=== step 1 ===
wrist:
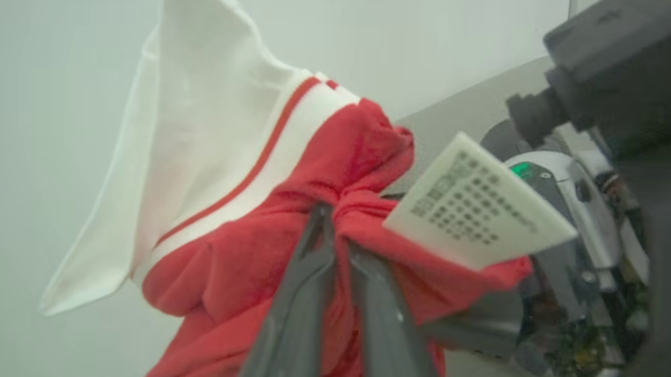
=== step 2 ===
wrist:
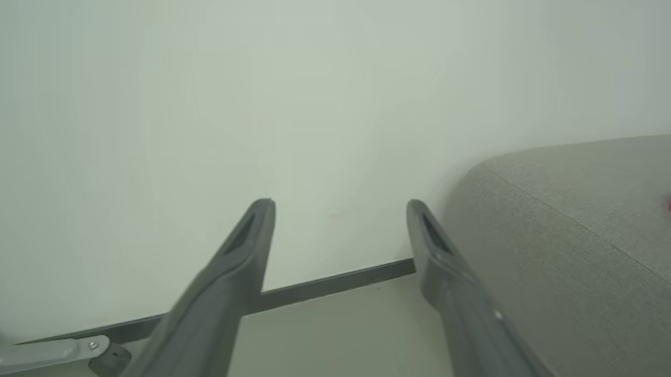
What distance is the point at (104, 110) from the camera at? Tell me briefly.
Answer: 18 inches from the camera.
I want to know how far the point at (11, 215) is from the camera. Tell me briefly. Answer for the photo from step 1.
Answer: Maybe 17 inches.
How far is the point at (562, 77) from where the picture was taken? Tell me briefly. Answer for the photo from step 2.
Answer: 28 inches.
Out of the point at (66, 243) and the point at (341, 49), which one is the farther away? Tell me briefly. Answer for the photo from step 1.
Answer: I'd go with the point at (341, 49).
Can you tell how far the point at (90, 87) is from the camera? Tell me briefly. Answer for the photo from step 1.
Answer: The camera is 18 inches from the point at (90, 87).
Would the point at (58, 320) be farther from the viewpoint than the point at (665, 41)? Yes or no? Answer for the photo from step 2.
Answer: no
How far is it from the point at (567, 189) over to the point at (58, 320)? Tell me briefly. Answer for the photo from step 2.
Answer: roughly 36 inches
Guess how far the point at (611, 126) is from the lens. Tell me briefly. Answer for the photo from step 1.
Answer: 4 inches or so.
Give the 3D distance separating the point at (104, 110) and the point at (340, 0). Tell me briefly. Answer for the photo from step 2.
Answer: roughly 15 inches
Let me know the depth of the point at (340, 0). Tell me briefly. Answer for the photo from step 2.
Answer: 20 inches, roughly.
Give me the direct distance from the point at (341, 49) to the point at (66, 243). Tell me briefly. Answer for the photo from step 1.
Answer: Around 24 inches.
